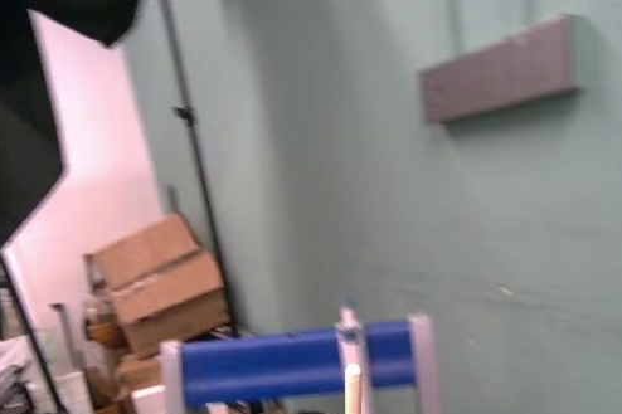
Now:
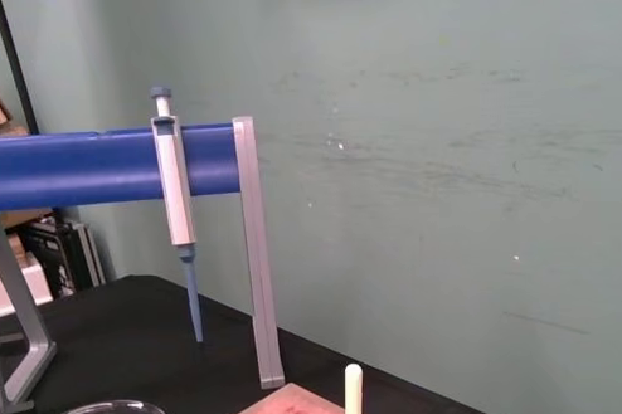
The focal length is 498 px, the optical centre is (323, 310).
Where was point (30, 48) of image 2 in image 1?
[218, 188]
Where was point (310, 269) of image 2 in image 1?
[474, 404]
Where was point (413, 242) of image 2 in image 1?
[592, 393]
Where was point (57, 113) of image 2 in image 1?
[235, 240]
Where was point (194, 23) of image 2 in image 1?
[359, 174]
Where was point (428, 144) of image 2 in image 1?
[607, 297]
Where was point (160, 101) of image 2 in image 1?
[345, 310]
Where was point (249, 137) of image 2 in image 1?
[427, 333]
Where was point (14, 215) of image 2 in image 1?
[199, 324]
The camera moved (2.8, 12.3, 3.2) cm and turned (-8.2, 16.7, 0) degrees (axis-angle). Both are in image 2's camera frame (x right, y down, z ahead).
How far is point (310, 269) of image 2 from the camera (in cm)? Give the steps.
Same point in image 1: (474, 404)
Lens distortion: small
Corrected for the turn = (474, 404) rotated by (8.2, -16.7, 0) degrees = (323, 329)
Shift in y = 329 - 269 = 60 px
Pixels from centre = 329 - 310 = 19 px
Depth = (focal length * move down - pixels from centre * move ahead) / shift = (498 * 12.3 - 19 * 3.2) / 60 = (6125.4 - 60.8) / 60 = 6064.6 / 60 = 101.1 cm
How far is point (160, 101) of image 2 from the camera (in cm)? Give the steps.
Same point in image 1: (345, 310)
Lens distortion: small
Corrected for the turn = (345, 310) rotated by (8.2, -16.7, 0) degrees = (196, 237)
Shift in y = 237 - 101 = 136 px
Pixels from centre = 237 - 310 = -73 px
Depth = (focal length * move down - pixels from centre * move ahead) / shift = (498 * 12.3 - (-73) * 3.2) / 136 = (6125.4 - (-233.6)) / 136 = 6359 / 136 = 46.8 cm
